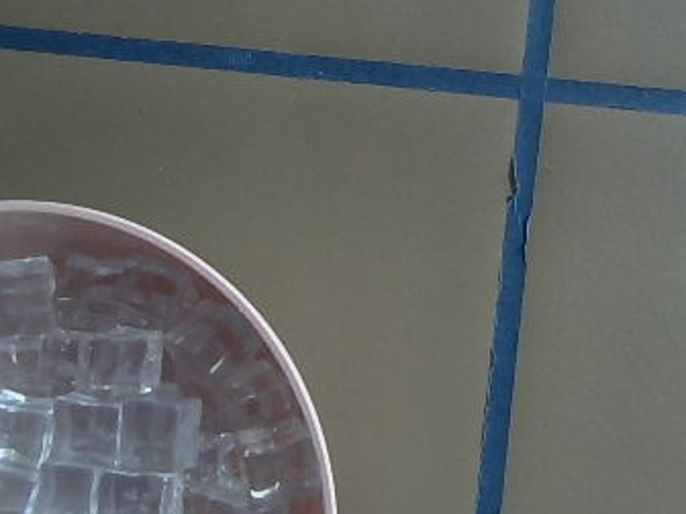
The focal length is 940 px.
How far does the camera sit from pixel (25, 447)? 34.4 cm
What's the depth to pixel (599, 37)? 37.4 cm
In this photo, does pixel (107, 427) lie less than 22 cm from the point the shot was taken from? Yes or no? No
I'd like the distance from the camera to pixel (333, 288). 38.7 cm
is the camera less than 20 cm away from pixel (356, 276)
Yes or no? No
Please report the distance between the lens and pixel (566, 455). 37.6 cm
